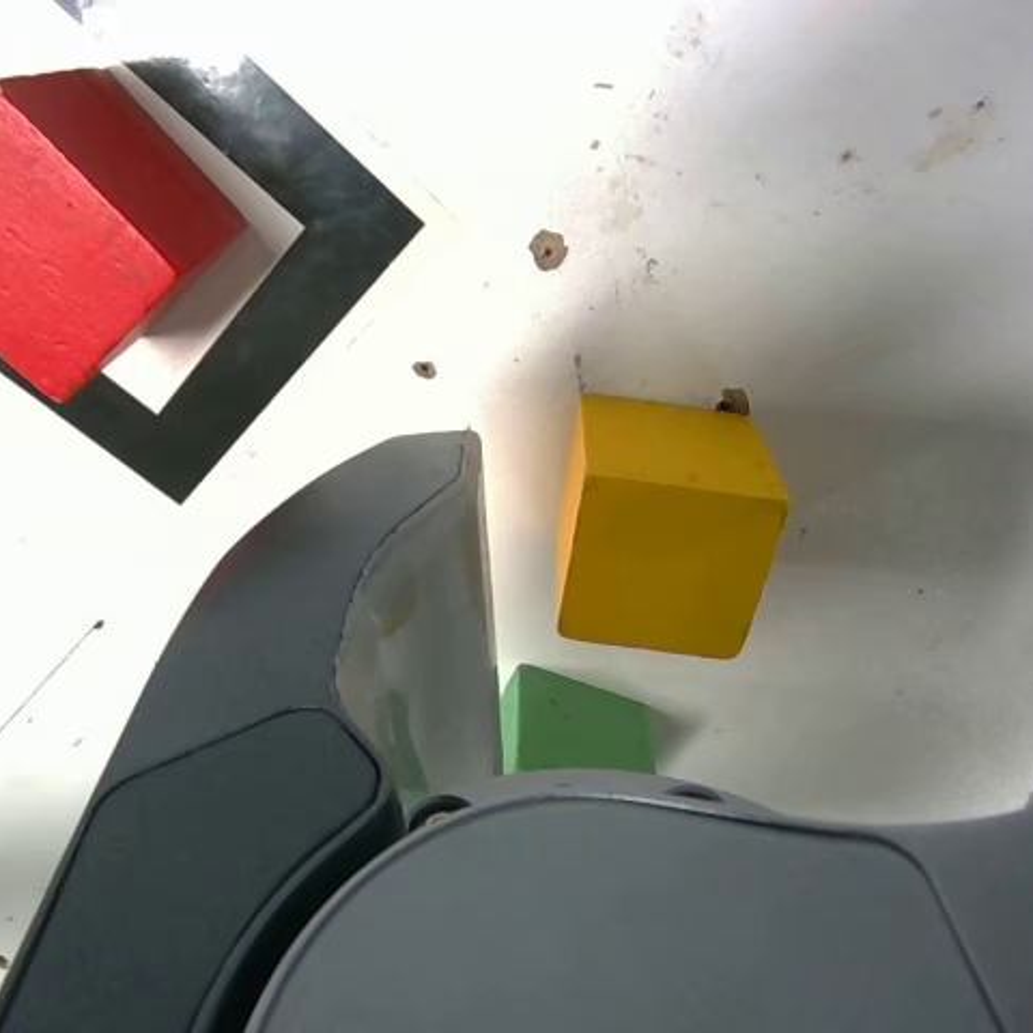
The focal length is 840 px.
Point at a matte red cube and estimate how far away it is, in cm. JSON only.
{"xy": [59, 220], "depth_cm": 14.2}
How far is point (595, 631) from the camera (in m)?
0.178
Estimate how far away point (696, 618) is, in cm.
17.4
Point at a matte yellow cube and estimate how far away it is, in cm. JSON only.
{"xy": [676, 496], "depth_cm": 16.1}
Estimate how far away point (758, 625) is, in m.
0.224
